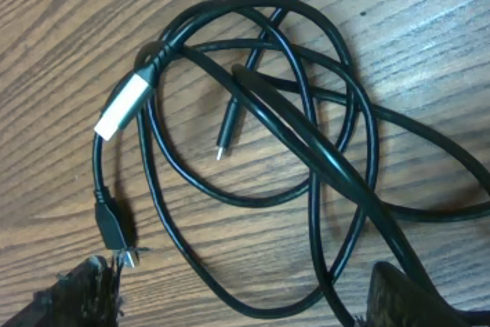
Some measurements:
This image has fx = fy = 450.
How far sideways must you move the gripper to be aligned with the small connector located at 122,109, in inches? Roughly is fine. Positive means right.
-2
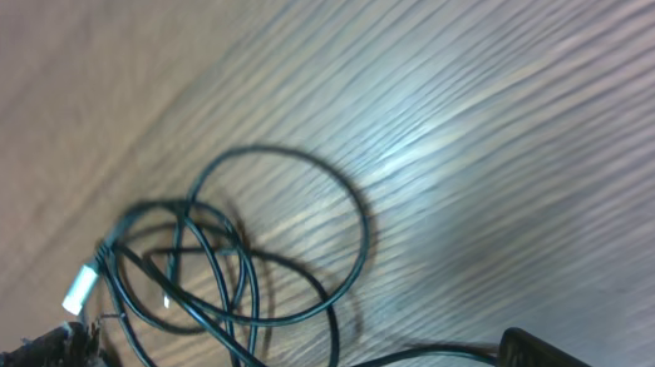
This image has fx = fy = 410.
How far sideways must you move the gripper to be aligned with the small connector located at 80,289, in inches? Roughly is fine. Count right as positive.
-5
